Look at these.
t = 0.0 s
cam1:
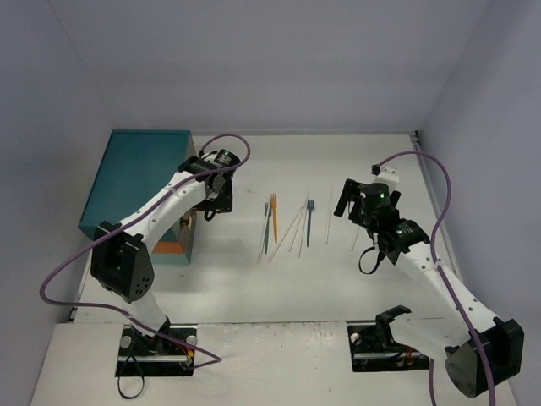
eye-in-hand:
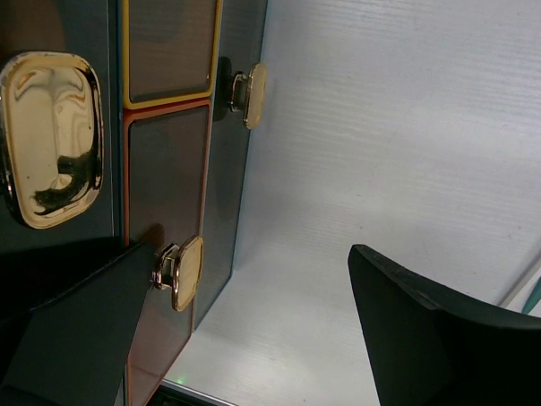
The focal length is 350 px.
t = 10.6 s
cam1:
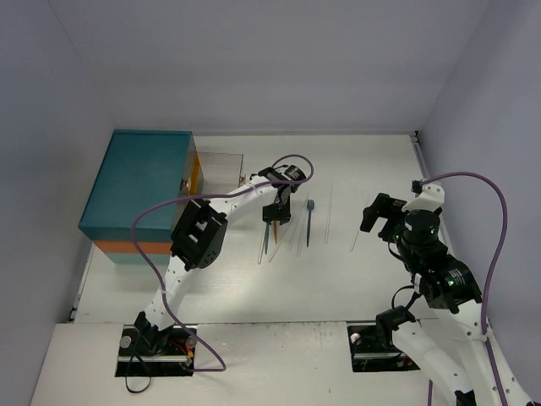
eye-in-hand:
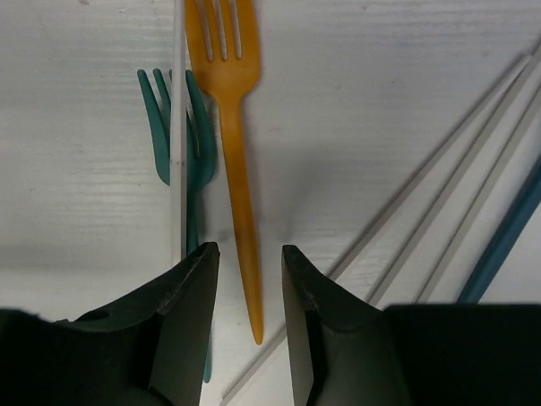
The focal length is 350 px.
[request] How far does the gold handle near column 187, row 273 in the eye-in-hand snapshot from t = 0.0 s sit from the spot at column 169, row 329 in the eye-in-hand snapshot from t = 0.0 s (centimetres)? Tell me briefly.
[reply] About 4.8 cm apart.
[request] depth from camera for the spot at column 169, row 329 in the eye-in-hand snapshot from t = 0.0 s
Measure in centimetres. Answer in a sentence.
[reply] It's about 19.9 cm away.
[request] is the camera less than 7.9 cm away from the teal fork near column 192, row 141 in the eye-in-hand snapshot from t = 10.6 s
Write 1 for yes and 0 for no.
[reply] 0
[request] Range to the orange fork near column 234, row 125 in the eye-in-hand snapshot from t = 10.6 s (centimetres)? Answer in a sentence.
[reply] I'd say 12.2 cm.
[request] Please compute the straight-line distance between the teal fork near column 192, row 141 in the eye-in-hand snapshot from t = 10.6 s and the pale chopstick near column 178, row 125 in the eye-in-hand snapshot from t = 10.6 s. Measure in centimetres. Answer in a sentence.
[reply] The distance is about 1.0 cm.
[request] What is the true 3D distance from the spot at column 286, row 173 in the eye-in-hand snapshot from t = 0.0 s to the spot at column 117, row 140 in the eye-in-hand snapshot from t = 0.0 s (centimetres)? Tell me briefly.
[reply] About 16.7 cm.
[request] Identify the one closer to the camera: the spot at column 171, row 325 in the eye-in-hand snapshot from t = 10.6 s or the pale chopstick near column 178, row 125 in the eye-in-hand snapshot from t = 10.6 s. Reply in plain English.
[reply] Going with the spot at column 171, row 325 in the eye-in-hand snapshot from t = 10.6 s.
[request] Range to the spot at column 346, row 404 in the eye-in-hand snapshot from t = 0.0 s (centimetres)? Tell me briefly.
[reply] Maybe 33.5 cm.
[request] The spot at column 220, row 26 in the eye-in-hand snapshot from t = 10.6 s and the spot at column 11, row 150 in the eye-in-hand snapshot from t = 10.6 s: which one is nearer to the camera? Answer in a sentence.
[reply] The spot at column 220, row 26 in the eye-in-hand snapshot from t = 10.6 s is closest.
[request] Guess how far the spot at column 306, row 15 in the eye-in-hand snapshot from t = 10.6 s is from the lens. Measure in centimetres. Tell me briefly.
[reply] Estimated at 10.9 cm.
